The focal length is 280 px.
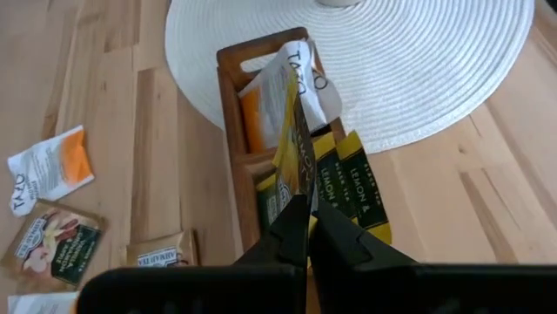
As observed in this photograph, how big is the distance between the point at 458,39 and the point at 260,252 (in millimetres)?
284

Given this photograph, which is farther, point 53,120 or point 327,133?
point 53,120

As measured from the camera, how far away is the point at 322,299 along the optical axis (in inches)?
3.18

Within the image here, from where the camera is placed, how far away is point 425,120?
0.23 m

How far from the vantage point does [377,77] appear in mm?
253

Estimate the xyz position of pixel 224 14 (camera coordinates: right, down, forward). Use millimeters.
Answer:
(-66, -160, 313)

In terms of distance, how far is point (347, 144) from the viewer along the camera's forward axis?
166 mm

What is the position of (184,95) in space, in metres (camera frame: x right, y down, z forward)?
(-0.099, -0.062, 0.279)

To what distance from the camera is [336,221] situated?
0.08 meters

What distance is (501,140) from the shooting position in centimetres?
21.6

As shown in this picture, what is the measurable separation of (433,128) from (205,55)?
0.23m

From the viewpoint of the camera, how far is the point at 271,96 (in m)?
0.20

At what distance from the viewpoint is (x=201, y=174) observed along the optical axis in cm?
24.3

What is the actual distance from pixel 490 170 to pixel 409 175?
58 mm

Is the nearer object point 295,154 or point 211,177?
point 295,154

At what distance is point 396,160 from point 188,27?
10.28 inches

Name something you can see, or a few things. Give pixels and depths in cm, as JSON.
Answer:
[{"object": "green-and-yellow sachet", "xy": [298, 150], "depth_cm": 11.5}, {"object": "orange-and-white sachet", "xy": [278, 87], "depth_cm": 19.6}, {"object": "white round mat", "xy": [409, 61], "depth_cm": 25.4}]

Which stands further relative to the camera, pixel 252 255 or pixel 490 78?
pixel 490 78
